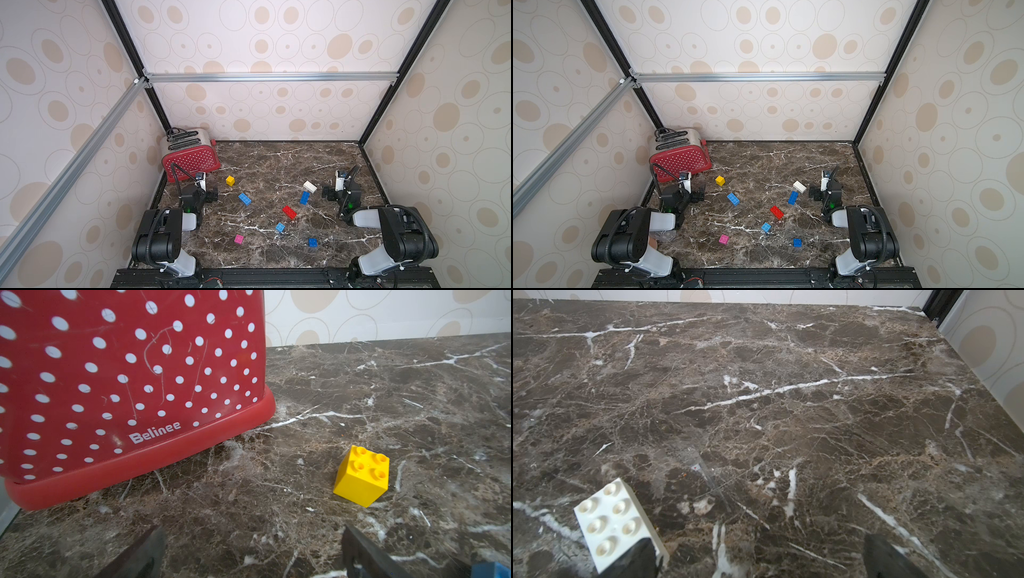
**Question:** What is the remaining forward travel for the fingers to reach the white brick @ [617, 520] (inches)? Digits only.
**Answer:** 1.4

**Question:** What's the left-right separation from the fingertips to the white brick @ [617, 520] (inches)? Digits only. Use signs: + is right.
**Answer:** -3.7

